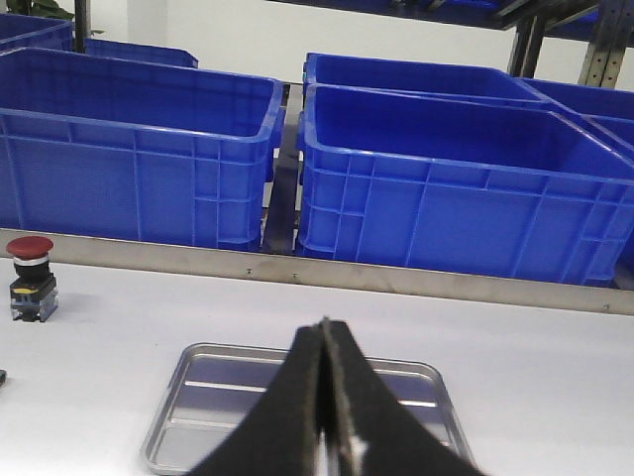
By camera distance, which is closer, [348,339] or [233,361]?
[348,339]

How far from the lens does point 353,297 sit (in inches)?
23.32

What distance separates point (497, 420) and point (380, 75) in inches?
33.02

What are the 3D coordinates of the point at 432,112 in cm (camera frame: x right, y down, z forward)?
(19.8, -19.1, 81.8)

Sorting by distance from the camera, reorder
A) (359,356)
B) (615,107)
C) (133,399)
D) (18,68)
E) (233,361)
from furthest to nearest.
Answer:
(615,107)
(18,68)
(233,361)
(133,399)
(359,356)

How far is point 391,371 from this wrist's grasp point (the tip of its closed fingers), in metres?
0.365

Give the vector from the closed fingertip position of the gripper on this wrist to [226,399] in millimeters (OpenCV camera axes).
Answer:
(-75, 109, 284)

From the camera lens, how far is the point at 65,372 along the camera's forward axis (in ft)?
1.354

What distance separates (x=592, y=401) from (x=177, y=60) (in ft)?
6.402

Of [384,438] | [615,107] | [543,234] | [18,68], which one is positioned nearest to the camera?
[384,438]

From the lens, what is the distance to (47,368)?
0.415m

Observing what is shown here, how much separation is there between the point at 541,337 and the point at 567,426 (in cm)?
14.5

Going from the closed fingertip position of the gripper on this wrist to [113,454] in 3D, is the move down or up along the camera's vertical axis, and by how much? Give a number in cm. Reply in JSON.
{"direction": "down", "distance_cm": 12.5}

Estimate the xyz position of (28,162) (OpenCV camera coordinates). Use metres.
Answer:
(-0.320, -0.072, 0.551)

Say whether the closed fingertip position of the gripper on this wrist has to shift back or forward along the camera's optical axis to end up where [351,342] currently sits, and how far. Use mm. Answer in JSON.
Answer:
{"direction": "back", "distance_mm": 17}

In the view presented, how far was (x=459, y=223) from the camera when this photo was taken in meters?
0.583

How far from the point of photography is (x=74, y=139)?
21.13 inches

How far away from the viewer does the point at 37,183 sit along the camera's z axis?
0.564 metres

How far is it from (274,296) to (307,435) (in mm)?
508

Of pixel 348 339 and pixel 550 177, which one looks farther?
pixel 550 177

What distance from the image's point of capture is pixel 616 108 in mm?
1083

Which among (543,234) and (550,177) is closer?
(550,177)

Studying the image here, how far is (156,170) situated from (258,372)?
26.1 cm

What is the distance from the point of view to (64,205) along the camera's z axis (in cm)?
57.8

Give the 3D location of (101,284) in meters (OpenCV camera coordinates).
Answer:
(-0.241, 0.065, 0.556)

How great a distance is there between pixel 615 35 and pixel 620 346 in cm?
138.8

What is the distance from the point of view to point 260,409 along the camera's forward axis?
7.9cm
